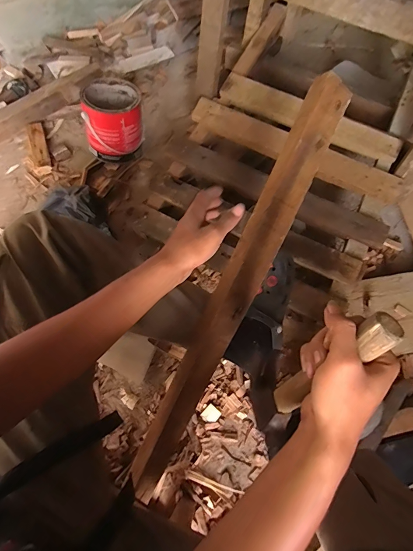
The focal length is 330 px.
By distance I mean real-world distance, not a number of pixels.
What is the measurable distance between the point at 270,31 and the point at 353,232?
1.845 feet

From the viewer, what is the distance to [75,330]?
357mm

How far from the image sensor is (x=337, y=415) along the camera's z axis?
26.8cm

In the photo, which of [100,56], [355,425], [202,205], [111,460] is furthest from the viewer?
[100,56]

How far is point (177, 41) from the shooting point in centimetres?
113.0

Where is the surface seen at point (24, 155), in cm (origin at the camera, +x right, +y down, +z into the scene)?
(-53.4, -35.3, 97.3)

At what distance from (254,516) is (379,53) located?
1.381 meters

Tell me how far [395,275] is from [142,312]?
0.698 meters

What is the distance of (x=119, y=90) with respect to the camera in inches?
36.24

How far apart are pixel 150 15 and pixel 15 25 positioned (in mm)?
446

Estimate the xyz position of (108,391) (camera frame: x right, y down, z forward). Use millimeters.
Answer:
(-221, 260, 744)

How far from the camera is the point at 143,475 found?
0.570 m

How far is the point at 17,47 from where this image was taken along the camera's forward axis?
1079 millimetres

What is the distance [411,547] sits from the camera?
14.08 inches

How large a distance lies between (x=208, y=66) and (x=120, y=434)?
85.9 centimetres

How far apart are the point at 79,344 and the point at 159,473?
35.9cm

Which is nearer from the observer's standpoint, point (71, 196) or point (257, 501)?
point (257, 501)

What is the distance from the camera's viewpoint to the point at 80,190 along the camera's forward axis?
75.4 centimetres

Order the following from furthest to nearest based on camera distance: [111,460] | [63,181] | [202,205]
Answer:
[63,181] → [111,460] → [202,205]

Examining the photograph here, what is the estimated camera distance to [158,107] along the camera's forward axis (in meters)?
1.044

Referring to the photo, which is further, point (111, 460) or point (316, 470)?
point (111, 460)

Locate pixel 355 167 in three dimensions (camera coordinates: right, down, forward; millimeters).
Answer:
(336, -243, 745)

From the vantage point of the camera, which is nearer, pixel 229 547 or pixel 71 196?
pixel 229 547
